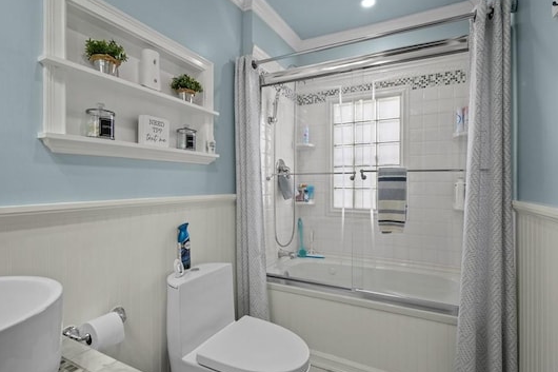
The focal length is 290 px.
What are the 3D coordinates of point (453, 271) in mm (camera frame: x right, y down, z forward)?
(1236, 603, 1978)

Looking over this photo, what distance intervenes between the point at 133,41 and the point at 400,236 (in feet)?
6.96

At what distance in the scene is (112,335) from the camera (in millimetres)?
1204

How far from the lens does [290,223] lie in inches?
97.3

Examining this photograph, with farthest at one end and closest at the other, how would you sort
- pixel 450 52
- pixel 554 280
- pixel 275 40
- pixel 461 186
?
1. pixel 275 40
2. pixel 461 186
3. pixel 450 52
4. pixel 554 280

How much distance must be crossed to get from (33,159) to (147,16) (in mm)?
904

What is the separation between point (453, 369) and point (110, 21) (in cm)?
240

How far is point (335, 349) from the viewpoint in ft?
6.02

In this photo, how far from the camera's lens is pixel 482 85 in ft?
4.36

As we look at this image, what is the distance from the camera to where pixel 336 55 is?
2714mm

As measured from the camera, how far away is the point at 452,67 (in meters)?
1.78

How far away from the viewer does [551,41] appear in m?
0.97

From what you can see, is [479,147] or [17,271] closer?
[17,271]

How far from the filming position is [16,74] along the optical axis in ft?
3.35

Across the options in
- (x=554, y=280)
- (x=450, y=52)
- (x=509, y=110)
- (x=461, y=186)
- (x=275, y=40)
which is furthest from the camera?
(x=275, y=40)

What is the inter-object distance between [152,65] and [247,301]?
160 cm

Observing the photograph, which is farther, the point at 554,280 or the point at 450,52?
the point at 450,52

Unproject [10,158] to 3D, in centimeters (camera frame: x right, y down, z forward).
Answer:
(-92, -9, 102)

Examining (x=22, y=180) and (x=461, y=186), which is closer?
(x=22, y=180)

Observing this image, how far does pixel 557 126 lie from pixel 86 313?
1937 mm

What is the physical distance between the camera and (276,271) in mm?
2233

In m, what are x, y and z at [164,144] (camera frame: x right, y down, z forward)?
(-0.60, -0.22, 1.52)

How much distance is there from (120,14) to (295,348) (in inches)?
68.9
